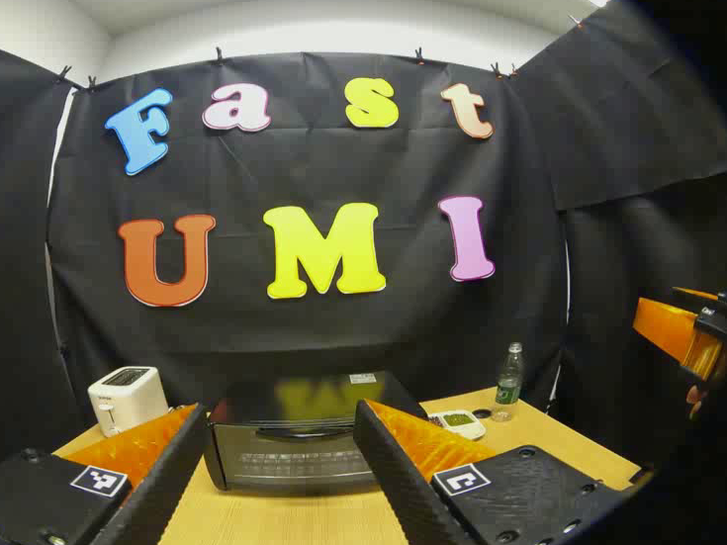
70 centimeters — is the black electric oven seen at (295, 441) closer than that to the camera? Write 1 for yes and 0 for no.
1
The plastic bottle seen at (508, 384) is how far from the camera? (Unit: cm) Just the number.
57.5
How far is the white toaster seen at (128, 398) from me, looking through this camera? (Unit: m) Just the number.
0.434
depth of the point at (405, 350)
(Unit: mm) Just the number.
854
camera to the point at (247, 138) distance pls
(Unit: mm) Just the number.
786
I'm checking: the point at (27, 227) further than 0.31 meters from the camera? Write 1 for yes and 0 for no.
1
